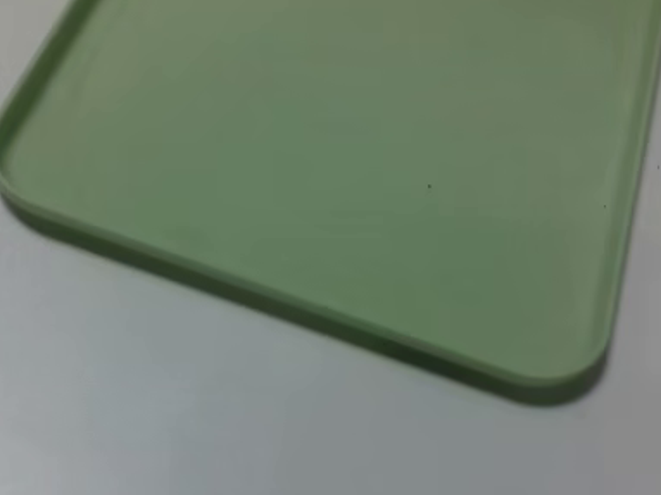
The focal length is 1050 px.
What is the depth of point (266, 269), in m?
0.41
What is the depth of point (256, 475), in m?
0.37
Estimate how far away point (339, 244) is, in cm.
42.5
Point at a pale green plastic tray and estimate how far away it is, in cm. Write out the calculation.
Position in the image: (370, 130)
Opposite edges: (39, 55), (638, 162)
Span in pixels = √((638 − 39)² + (162 − 55)²) = 608 px
True span ≈ 26.3 cm
Depth = focal length × true span / span in pixels = 1050 × 26.3 / 608 = 45.4 cm
